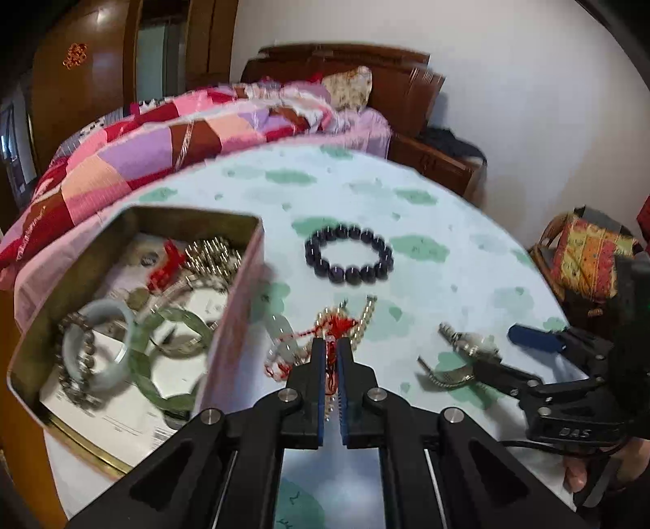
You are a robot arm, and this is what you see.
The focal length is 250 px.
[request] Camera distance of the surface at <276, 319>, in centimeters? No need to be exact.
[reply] The camera is 18 cm from the surface at <276, 319>.
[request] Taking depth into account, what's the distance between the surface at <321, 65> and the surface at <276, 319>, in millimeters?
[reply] Around 2081 mm.
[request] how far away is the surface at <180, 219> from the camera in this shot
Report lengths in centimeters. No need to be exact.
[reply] Approximately 19 cm.
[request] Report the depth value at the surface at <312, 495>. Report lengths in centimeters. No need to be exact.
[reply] It's about 10 cm away.
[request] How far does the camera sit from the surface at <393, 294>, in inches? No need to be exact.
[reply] I'd say 8 in.
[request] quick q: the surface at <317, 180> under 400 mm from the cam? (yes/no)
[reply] Yes
